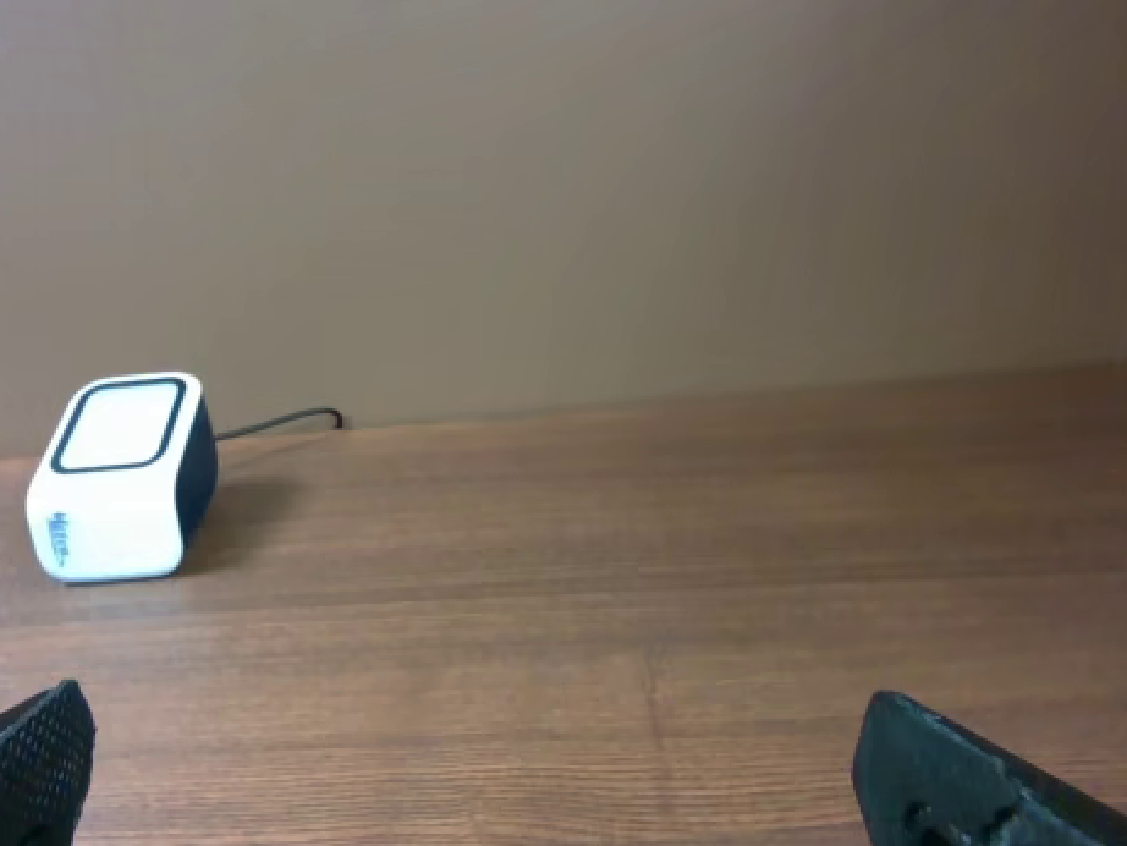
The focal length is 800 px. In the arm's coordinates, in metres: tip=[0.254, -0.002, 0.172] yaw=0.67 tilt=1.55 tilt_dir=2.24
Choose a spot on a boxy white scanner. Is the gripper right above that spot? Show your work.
Boxy white scanner: pixel (121, 478)
Spot straight below the gripper: below the picture
Error right in the picture ≈ -0.219 m
Error up in the picture ≈ 0.331 m
Picture right, in the arm's axes = (cos(yaw), sin(yaw)) = (cos(0.67), sin(0.67)) = (0.784, 0.621)
Picture up, in the arm's axes = (-sin(yaw), cos(yaw)) = (-0.621, 0.784)
Move = error right · picture right + error up · picture up = -0.219 · (0.784, 0.621) + 0.331 · (-0.621, 0.784) = (-0.377, 0.124) m
Goal = tip + move = (0.254, -0.002) + (-0.377, 0.124) = (-0.123, 0.122) m
Distance to move = √((-0.377)² + 0.124²) = 0.397 m
Lined up (within 0.02 m)? 0.397 ≥ 0.02, so no
